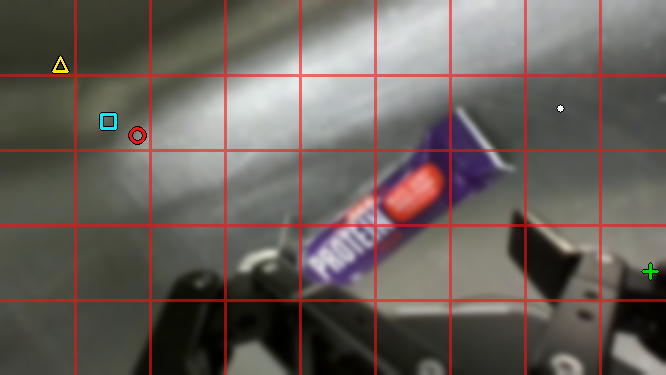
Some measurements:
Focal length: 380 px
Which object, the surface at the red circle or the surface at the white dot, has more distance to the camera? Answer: The surface at the red circle is more distant.
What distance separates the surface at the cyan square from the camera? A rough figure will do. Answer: It's roughly 0.22 m from the lens.
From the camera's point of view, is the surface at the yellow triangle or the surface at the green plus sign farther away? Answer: Probably the surface at the green plus sign.
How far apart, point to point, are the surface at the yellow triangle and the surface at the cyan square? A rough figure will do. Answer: roughly 0.05 m
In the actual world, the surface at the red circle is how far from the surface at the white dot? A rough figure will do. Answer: That's roughly 0.24 m.
